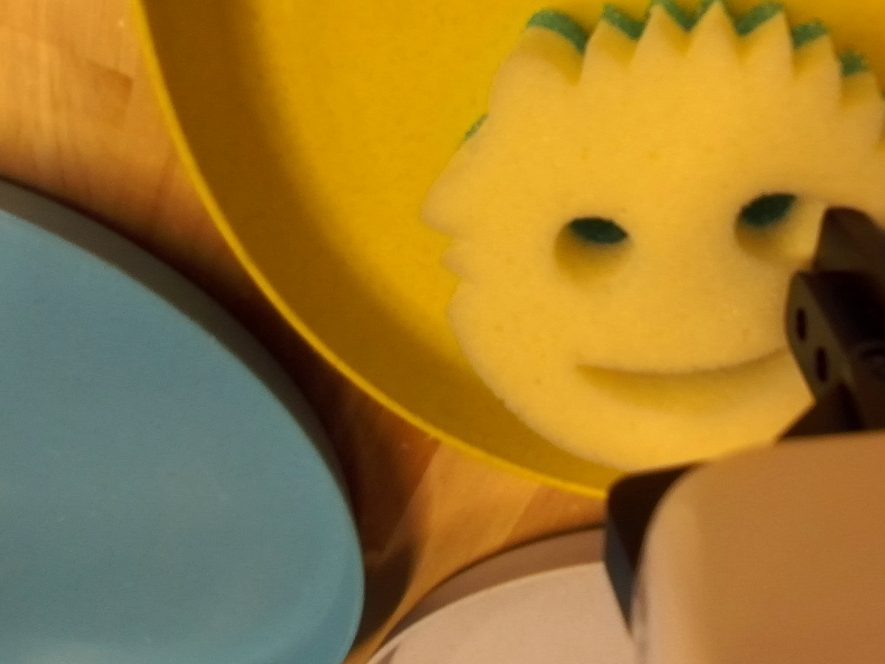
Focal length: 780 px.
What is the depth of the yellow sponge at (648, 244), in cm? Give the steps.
Physical size ≈ 10.0 cm
Endpoints: (537, 431), (785, 16)
Apparent size = √((785 - 537)² + (431 - 16)²) = 483 px
Depth = focal length · physical size / apparent size = 780 · 10.0 / 483 = 16.1 cm
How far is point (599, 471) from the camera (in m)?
0.218
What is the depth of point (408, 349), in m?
0.208
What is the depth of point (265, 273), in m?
0.181
